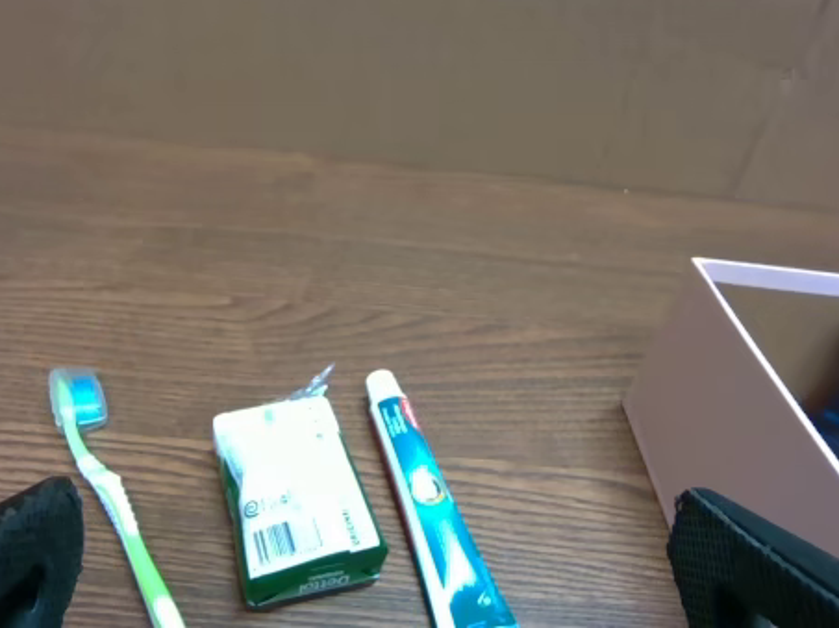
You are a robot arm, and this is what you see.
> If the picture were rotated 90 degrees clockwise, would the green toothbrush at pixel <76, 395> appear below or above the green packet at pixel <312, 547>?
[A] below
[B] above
[B]
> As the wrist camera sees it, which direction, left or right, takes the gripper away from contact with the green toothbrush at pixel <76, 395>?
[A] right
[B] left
[A]
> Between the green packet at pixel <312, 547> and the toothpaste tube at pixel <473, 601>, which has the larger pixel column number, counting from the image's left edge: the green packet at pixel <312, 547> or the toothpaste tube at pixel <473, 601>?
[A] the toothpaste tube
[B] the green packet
[A]
